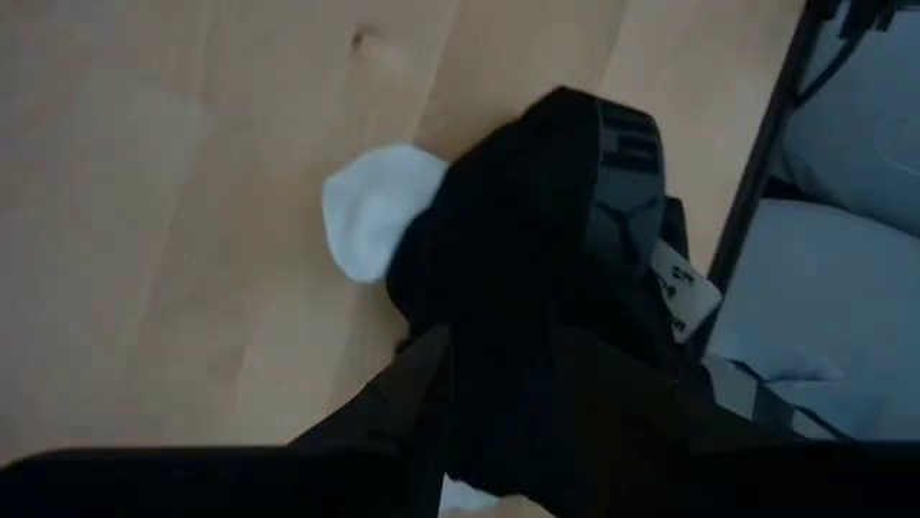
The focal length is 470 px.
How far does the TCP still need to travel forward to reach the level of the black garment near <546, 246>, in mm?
about 75 mm
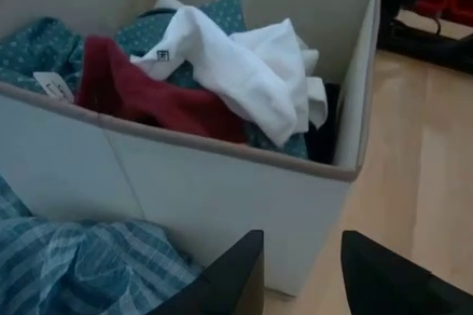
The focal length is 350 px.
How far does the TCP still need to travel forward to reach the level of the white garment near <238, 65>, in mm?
about 171 mm
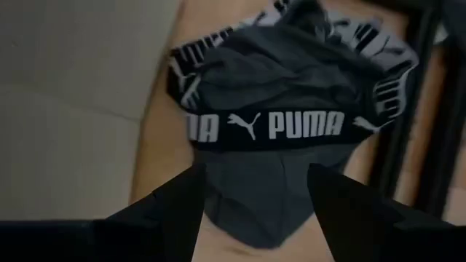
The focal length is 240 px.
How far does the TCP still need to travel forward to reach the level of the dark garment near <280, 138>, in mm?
about 126 mm
